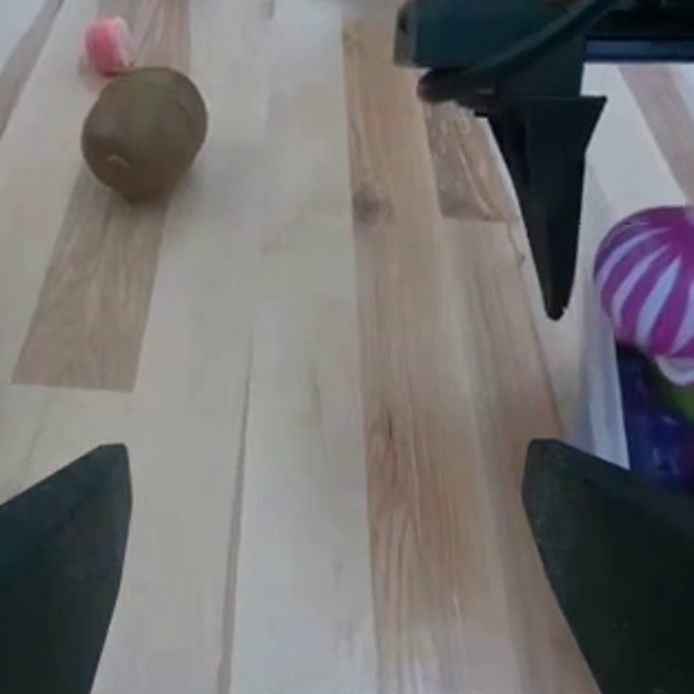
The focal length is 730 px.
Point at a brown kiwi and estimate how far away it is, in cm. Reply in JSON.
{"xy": [147, 121], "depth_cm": 31.5}
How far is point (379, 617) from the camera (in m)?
0.23
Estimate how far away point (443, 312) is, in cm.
31.0
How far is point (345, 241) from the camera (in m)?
0.33
